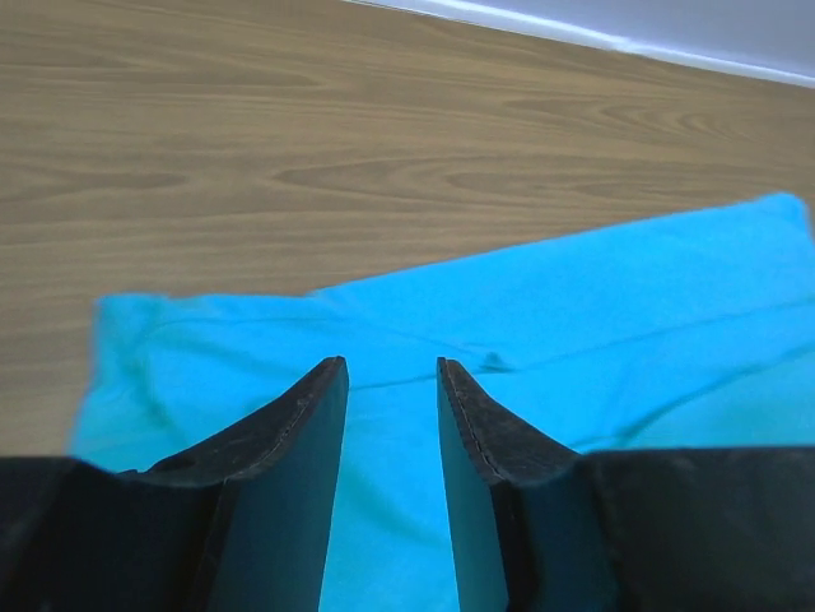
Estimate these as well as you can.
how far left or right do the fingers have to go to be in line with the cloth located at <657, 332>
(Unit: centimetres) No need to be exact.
right: 20

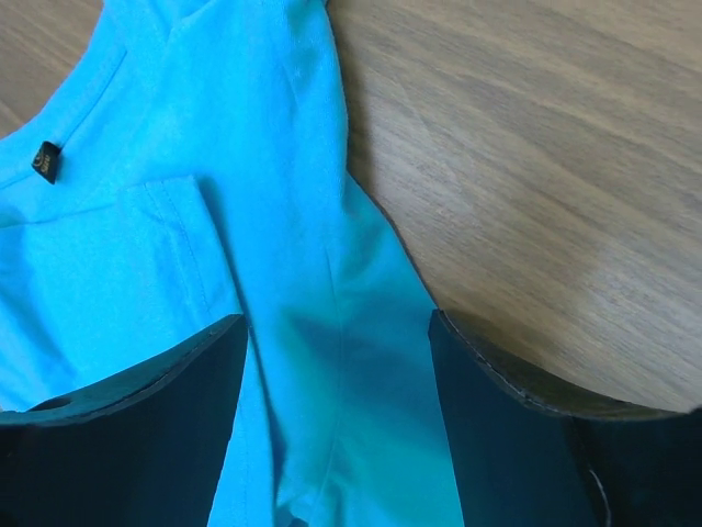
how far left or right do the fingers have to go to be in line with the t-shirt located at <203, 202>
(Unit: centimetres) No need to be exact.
left: 5

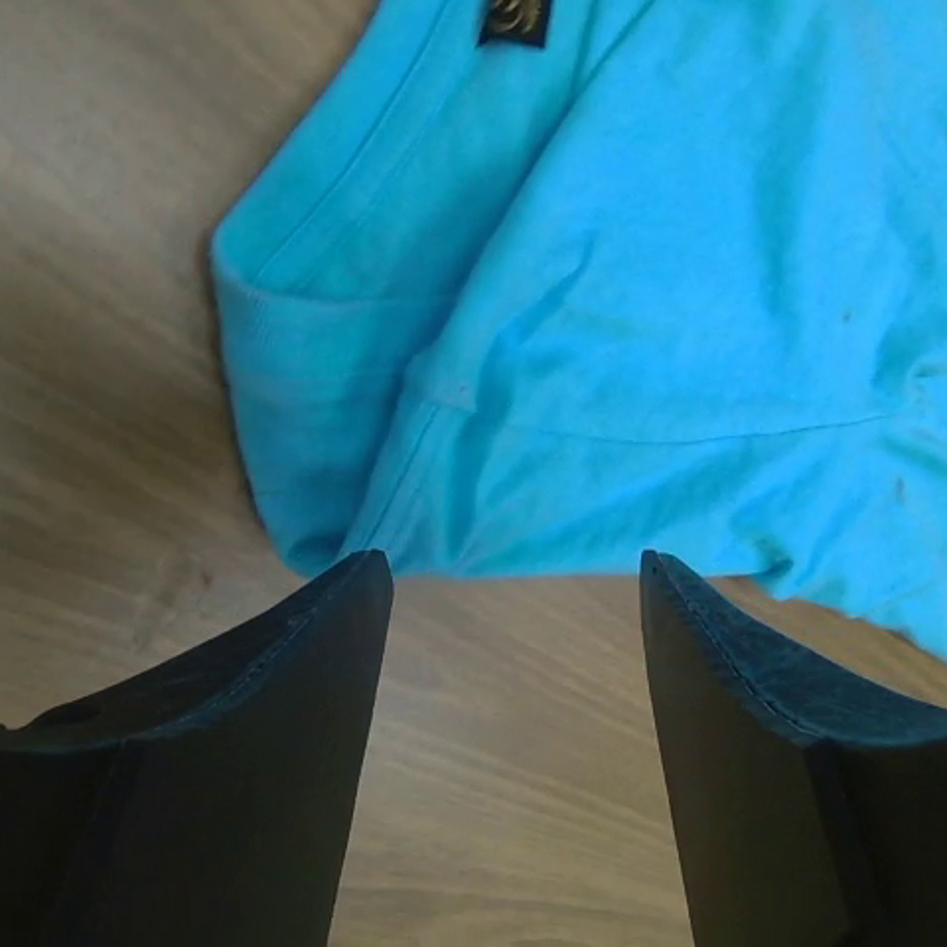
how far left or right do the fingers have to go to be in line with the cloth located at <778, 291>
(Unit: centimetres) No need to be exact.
right: 8

